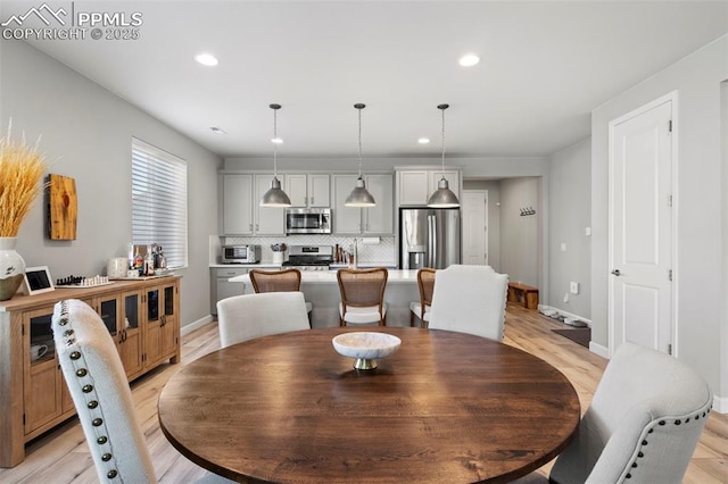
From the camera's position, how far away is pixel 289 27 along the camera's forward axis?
232 centimetres

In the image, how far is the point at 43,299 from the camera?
205 centimetres

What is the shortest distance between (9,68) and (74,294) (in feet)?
4.99

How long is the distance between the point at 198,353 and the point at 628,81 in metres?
4.84

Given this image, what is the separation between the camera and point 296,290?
3205 mm

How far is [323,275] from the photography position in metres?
3.71

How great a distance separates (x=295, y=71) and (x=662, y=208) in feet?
10.5

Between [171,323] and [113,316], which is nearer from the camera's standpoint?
[113,316]

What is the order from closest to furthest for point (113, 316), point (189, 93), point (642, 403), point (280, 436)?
point (642, 403) < point (280, 436) < point (113, 316) < point (189, 93)

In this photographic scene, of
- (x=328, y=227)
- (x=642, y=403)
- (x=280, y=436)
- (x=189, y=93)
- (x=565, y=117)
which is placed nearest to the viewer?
(x=642, y=403)

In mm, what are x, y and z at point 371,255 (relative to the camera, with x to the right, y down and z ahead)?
(123, 217, 6004)

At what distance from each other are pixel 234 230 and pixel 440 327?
446cm

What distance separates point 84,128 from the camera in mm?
2973

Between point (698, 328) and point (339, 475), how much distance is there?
10.4ft

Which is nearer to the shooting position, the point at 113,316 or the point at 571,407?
the point at 571,407

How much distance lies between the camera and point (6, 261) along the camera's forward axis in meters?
1.96

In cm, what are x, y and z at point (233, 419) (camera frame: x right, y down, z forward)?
(-32, 43, 88)

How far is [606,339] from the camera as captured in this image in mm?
3689

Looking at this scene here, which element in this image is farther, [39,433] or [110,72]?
[110,72]

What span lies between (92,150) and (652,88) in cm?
476

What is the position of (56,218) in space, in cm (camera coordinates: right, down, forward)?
(-222, -17, 262)

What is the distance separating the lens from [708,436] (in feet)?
7.25

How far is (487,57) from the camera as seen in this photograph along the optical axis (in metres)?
2.68
